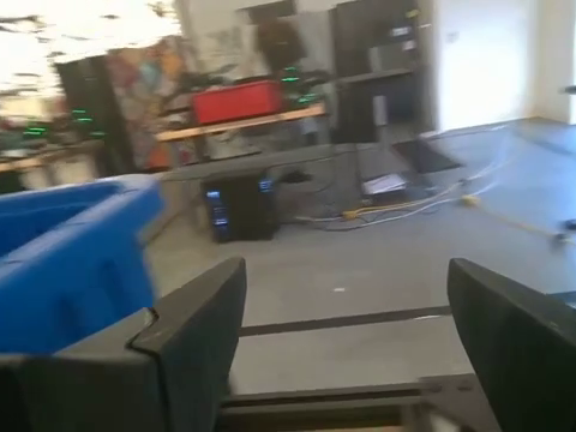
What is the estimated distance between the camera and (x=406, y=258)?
7.104 feet

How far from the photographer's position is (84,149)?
132.49 inches

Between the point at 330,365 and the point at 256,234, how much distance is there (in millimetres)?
1454

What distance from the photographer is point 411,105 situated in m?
3.230

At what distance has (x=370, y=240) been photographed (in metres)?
2.464

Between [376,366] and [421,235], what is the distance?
1.159 metres

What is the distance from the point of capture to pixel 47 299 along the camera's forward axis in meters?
0.145

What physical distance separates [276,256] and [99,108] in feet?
8.755

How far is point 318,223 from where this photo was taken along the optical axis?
289.3cm

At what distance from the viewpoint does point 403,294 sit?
6.072ft

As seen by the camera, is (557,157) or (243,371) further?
(557,157)

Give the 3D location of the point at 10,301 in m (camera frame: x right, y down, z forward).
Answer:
(-0.090, 0.028, 0.131)

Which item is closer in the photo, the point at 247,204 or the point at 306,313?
the point at 306,313

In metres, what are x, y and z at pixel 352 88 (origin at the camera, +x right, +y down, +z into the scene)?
(0.484, -0.956, 2.867)

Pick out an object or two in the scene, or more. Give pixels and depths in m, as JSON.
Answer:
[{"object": "bin", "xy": [88, 258], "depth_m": 0.168}]

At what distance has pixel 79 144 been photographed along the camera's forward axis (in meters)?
3.325

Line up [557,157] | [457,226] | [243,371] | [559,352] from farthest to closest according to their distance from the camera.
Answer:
[557,157]
[457,226]
[243,371]
[559,352]

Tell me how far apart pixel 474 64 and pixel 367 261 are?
3154 millimetres
